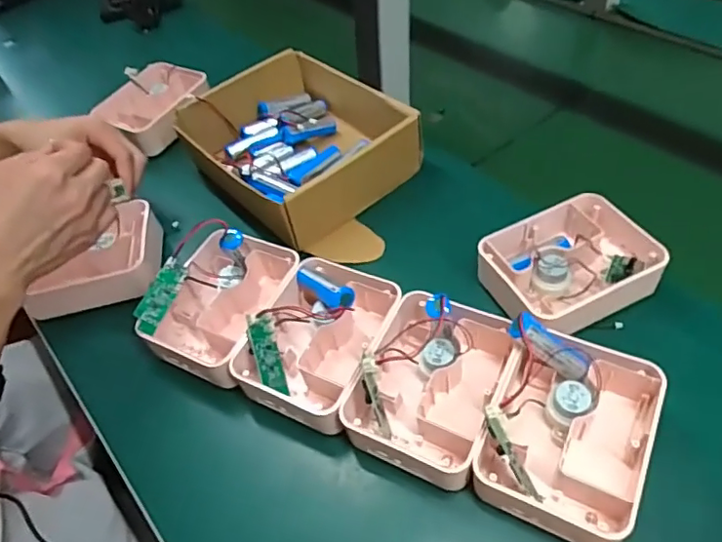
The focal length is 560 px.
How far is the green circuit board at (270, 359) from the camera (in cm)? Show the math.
Edges: (263, 313), (281, 393)
Real size ≈ 6.6 cm
Size in the image = √((281 − 263)² + (393 − 313)²) = 82 px
Distance = focal length × real size / size in the image = 560 × 6.6 / 82 = 45.1 cm
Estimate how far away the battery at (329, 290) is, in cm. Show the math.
Edges: (296, 277), (353, 304)
Real size ≈ 5.3 cm
Size in the image = √((353 − 296)² + (304 − 277)²) = 63 px
Distance = focal length × real size / size in the image = 560 × 5.3 / 63 = 47.1 cm
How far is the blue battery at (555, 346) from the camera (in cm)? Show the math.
Edges: (512, 321), (587, 375)
Real size ≈ 6.6 cm
Size in the image = √((587 − 512)² + (375 − 321)²) = 92 px
Distance = focal length × real size / size in the image = 560 × 6.6 / 92 = 40.2 cm
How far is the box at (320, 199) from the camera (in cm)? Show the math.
Edges: (191, 101), (383, 196)
Real size ≈ 23.5 cm
Size in the image = √((383 − 191)² + (196 − 101)²) = 214 px
Distance = focal length × real size / size in the image = 560 × 23.5 / 214 = 61.5 cm
